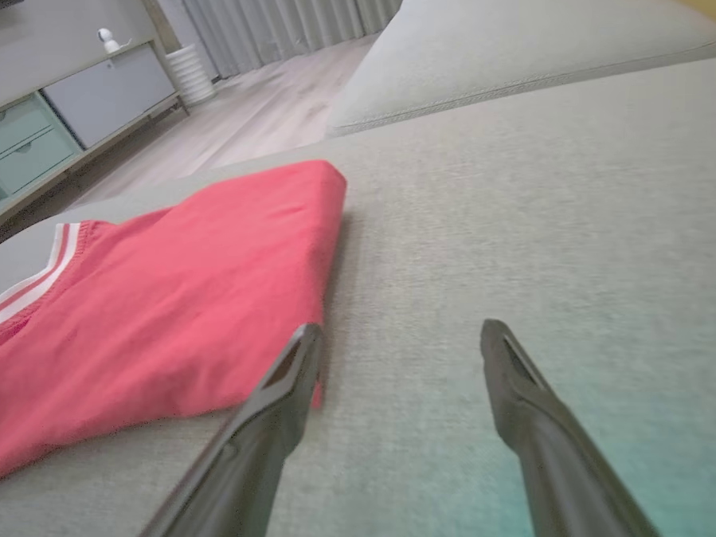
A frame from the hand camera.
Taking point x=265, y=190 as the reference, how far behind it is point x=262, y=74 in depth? Point x=262, y=74 is farther by 310.0 centimeters.
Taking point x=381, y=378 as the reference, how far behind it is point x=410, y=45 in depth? Point x=410, y=45 is farther by 53.8 centimeters.
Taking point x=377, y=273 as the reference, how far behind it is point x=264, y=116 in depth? Point x=264, y=116 is farther by 203.7 centimeters.
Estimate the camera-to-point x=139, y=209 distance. Maybe 39.3 centimeters.
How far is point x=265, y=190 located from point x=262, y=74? About 350.9 centimeters apart.
